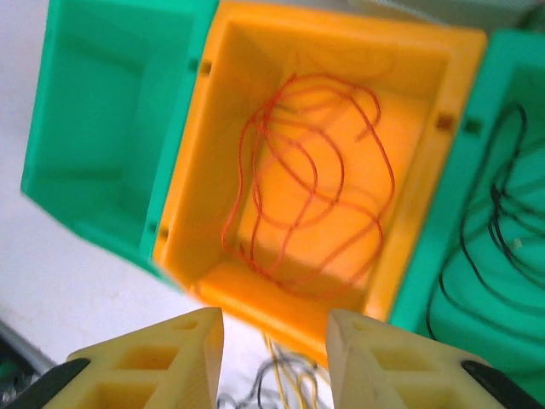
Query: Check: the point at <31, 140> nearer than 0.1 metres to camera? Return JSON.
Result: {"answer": false}
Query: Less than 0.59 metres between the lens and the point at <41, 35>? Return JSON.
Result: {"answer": true}
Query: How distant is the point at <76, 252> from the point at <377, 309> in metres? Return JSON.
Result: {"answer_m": 0.295}
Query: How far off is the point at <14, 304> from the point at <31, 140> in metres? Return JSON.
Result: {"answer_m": 0.241}
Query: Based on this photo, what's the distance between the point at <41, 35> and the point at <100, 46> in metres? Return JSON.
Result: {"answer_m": 0.146}
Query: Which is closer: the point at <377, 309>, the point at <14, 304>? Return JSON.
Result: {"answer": "point at <377, 309>"}
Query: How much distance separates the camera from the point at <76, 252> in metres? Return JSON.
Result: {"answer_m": 0.321}
